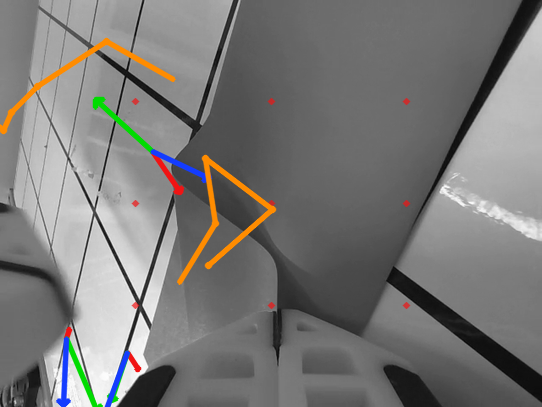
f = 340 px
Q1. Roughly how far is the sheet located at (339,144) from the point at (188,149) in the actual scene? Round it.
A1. Around 8 cm.

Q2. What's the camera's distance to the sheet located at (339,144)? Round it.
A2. Around 9 cm.

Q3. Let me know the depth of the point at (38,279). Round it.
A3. Around 7 cm.

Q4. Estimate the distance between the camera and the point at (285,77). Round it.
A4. Around 10 cm.

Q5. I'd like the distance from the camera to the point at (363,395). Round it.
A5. Around 6 cm.

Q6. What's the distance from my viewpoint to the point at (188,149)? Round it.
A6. Around 14 cm.

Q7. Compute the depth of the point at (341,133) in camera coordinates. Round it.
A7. Around 9 cm.

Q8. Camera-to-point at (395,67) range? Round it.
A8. Around 8 cm.

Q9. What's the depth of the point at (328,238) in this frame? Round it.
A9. Around 9 cm.

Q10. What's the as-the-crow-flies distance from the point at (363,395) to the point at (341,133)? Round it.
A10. Around 6 cm.

